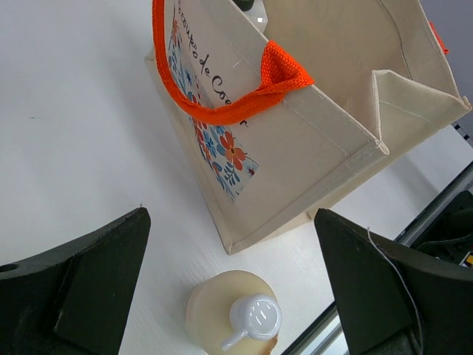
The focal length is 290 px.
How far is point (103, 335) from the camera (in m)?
0.099
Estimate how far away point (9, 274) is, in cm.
6.8
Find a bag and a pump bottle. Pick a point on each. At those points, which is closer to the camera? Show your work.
Bag: pixel (310, 141), depth ≈ 19.8 cm
Pump bottle: pixel (215, 314), depth ≈ 23.1 cm
Depths: 19.8 < 23.1
Answer: bag
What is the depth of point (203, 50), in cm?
24.3
